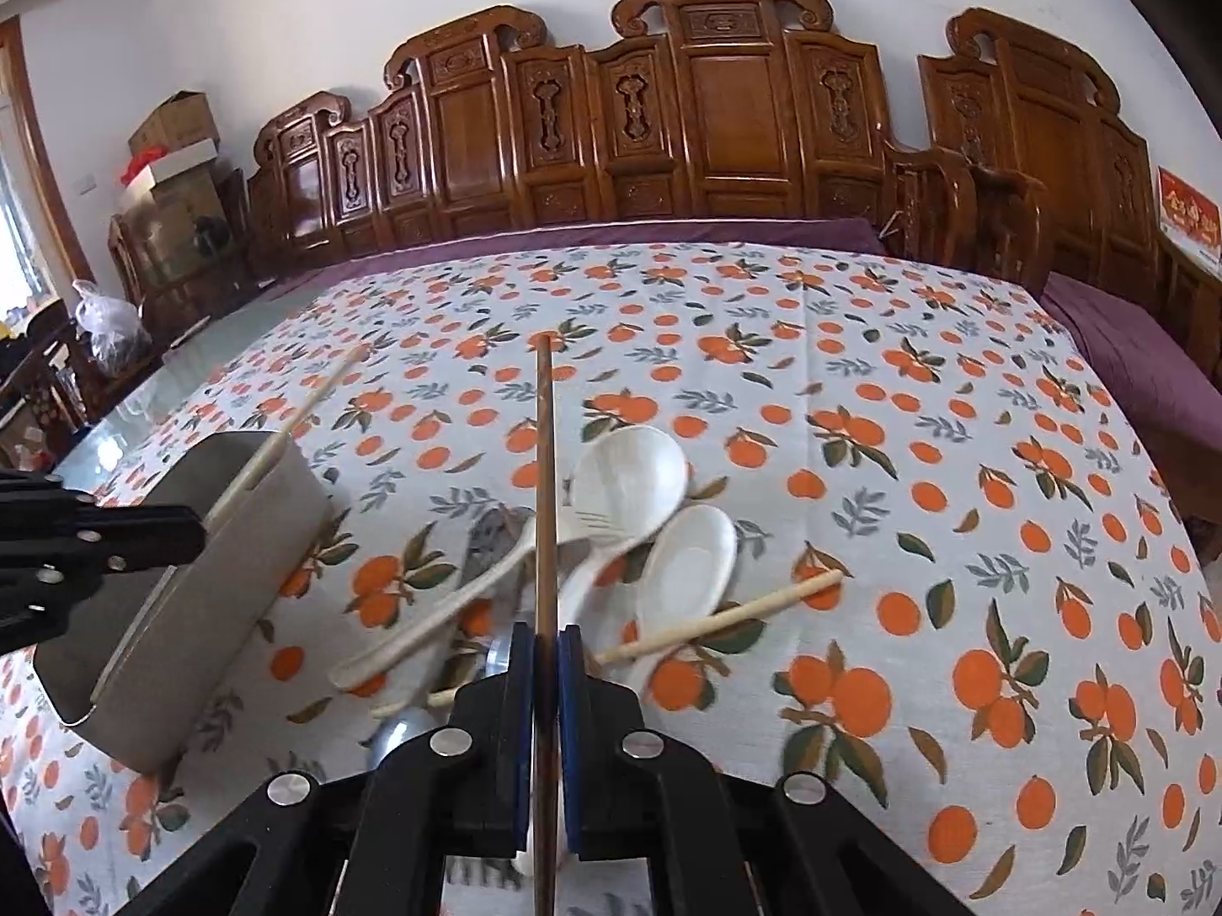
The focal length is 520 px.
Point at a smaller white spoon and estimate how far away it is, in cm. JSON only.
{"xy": [691, 563], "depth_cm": 20.0}
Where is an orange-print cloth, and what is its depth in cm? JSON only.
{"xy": [883, 373], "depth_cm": 28.9}
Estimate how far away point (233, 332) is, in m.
0.760
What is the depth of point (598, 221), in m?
1.137
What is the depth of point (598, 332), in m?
0.399
